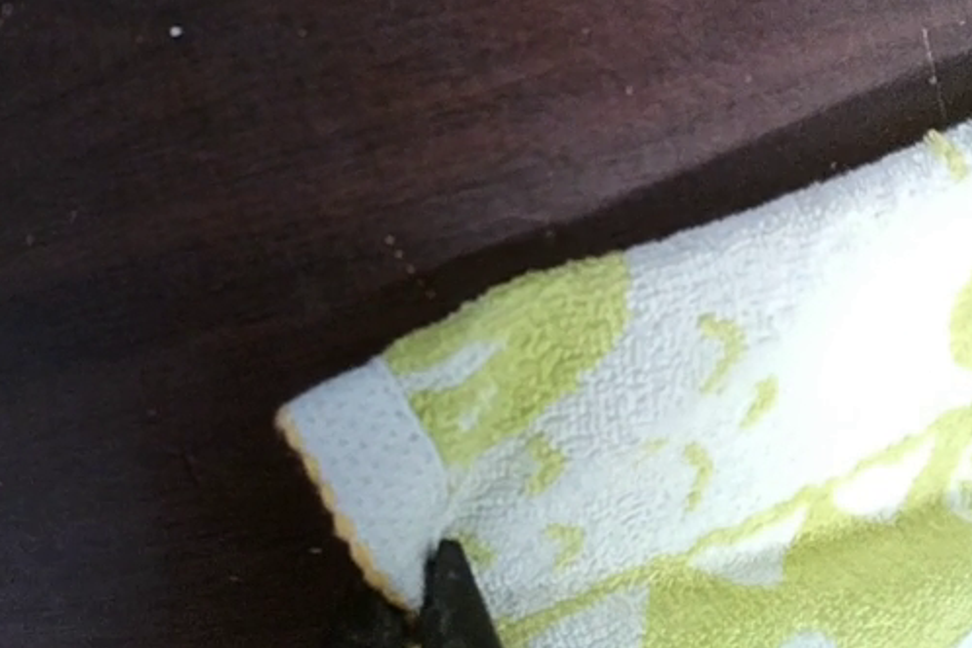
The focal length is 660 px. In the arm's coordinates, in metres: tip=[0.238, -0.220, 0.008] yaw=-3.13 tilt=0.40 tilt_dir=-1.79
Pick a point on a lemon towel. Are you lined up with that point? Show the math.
Lemon towel: pixel (711, 449)
Going straight down, the gripper lands at: (410, 564)
Error right in the picture ≈ 0.046 m
Error up in the picture ≈ 0.019 m
Picture right, in the arm's axes = (cos(yaw), sin(yaw)) = (cos(-3.13), sin(-3.13)) = (-1.000, -0.012)
Picture up, in the arm's axes = (-sin(yaw), cos(yaw)) = (0.012, -1.000)
Move = error right × picture right + error up × picture up = 0.046 × (-1.000, -0.012) + 0.019 × (0.012, -1.000) = (-0.046, -0.020) m
Target = tip + move = (0.238, -0.220) + (-0.046, -0.020) = (0.192, -0.240) m
Distance to move = √((-0.046)² + (-0.020)²) = 0.050 m
Lined up (within 0.02 m)? 0.050 ≥ 0.02, so no
